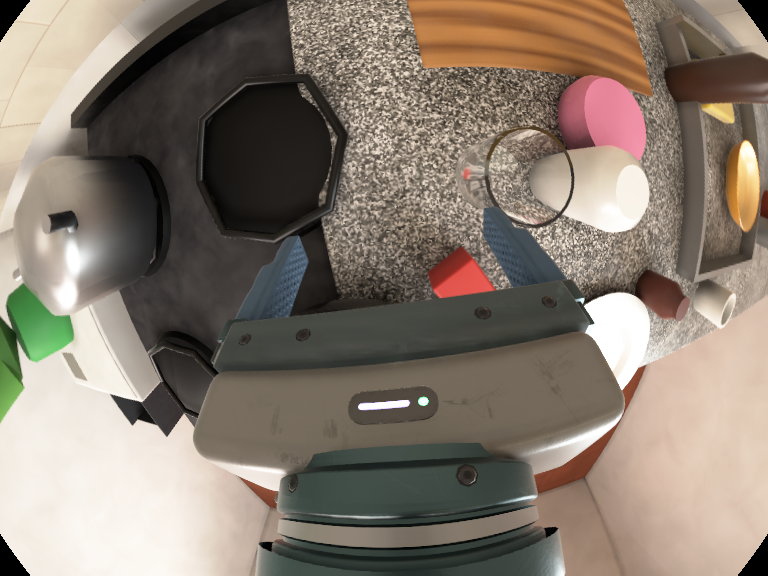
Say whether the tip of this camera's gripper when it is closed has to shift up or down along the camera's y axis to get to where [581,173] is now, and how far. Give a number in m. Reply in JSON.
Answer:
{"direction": "up", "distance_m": 0.059}

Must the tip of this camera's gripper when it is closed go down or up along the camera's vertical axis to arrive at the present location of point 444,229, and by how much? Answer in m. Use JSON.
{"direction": "up", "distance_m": 0.028}

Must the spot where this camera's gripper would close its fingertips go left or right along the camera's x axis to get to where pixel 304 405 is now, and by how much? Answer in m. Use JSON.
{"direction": "left", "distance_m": 0.023}

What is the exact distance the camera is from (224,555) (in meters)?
1.469

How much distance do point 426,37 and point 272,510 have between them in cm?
414.4

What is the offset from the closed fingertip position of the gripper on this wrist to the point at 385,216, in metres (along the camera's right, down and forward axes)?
(-0.003, -0.041, 0.113)

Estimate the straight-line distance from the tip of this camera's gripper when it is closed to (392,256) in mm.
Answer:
129

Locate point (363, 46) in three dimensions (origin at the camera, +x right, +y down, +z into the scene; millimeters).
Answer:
(-21, -246, 203)

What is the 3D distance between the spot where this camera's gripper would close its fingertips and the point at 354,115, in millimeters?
161

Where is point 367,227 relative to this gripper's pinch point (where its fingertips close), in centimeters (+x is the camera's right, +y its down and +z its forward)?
(-2.2, -3.0, 11.8)

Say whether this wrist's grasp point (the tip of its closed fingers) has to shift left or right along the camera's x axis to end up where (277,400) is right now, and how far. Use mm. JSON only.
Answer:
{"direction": "left", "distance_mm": 30}

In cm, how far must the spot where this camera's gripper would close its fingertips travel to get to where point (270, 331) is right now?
10.2

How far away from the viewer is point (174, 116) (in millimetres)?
238

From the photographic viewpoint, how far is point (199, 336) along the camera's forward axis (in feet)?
1.200

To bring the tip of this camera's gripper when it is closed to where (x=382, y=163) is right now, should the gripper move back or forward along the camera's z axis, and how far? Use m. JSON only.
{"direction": "forward", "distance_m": 0.093}

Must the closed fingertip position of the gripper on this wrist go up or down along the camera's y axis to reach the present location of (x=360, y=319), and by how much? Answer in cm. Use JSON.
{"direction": "down", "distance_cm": 4.1}

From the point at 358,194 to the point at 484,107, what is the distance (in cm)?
16.1

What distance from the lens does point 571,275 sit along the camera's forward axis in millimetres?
287

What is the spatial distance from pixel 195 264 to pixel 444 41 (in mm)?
409

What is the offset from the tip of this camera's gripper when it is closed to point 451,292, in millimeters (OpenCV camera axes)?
(58, 36, 90)
